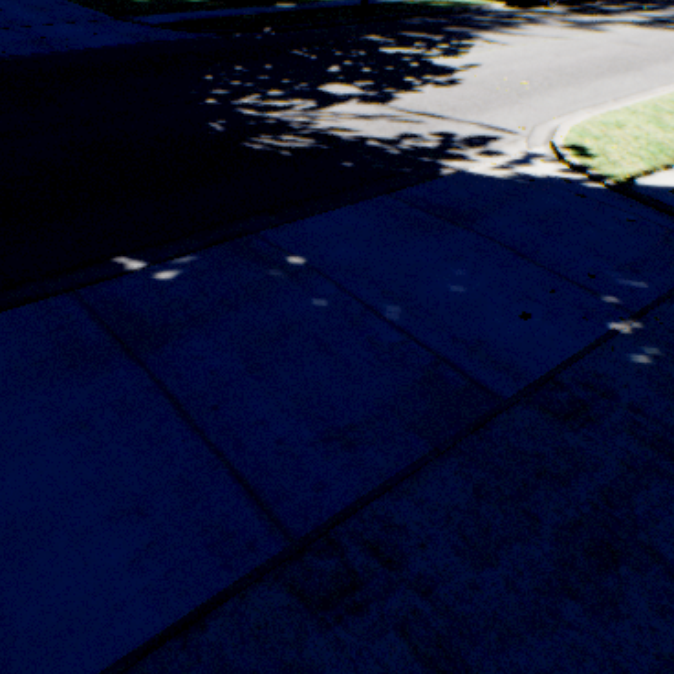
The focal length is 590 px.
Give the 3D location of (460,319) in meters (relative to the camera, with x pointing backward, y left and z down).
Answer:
(-5.63, -1.07, -0.17)

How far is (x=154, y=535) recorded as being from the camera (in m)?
3.38

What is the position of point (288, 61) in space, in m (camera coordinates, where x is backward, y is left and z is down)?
(-13.21, 1.19, -6.32)

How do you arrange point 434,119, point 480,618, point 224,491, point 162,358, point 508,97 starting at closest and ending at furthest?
point 480,618, point 224,491, point 162,358, point 434,119, point 508,97

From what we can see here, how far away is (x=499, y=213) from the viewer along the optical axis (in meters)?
7.54

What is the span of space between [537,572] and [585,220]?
512 cm

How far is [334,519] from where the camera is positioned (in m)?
3.72

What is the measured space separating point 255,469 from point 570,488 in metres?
2.10

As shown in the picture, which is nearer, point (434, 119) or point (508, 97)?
point (434, 119)

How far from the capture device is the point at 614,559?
3.86 m

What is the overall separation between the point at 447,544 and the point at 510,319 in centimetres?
262

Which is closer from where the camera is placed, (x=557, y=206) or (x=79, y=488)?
(x=79, y=488)

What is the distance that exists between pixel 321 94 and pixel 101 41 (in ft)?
20.9

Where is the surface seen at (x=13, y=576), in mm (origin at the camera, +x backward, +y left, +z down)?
(-3024, 1793, 1324)

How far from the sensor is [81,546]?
10.6 ft

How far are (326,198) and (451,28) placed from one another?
44.6 ft

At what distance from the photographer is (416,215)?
727 cm

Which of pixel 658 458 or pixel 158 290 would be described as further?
pixel 158 290

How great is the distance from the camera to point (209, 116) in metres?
9.63

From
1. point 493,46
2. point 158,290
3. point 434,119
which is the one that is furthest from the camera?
point 493,46

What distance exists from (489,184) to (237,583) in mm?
6653

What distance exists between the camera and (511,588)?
358 cm

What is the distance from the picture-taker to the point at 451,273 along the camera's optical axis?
20.4 feet
